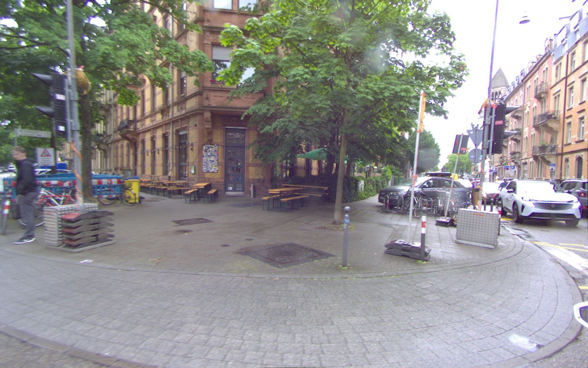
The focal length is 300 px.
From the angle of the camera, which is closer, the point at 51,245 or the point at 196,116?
the point at 51,245

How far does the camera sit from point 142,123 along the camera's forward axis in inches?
921

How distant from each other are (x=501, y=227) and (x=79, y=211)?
11700 mm

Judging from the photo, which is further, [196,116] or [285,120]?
[196,116]

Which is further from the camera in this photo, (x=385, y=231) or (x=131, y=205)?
(x=131, y=205)

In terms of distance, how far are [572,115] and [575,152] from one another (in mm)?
3465

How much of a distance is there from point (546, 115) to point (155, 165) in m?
40.7

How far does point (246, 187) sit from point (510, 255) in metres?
12.3

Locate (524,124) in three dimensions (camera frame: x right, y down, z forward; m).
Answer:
(32.96, -8.63, 43.60)

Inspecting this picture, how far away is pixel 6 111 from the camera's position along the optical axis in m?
28.1

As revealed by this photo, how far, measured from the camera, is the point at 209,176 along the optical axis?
52.5 ft

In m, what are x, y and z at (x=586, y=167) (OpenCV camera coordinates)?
(24.81, -1.53, 25.79)

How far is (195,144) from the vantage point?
625 inches

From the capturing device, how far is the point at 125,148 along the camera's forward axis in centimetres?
2813

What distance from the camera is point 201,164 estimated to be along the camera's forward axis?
15.8 m

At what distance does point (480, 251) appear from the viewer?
6.82 meters

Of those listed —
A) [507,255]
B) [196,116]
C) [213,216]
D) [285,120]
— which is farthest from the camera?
[196,116]

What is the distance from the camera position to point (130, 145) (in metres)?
26.4

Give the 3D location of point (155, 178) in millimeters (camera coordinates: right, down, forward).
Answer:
(-9142, -476, 19518)

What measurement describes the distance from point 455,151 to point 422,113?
16.8 feet

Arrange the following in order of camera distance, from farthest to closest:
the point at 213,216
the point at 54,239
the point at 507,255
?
the point at 213,216, the point at 507,255, the point at 54,239

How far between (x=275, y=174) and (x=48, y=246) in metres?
11.6

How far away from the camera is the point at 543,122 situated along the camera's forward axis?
3269 centimetres
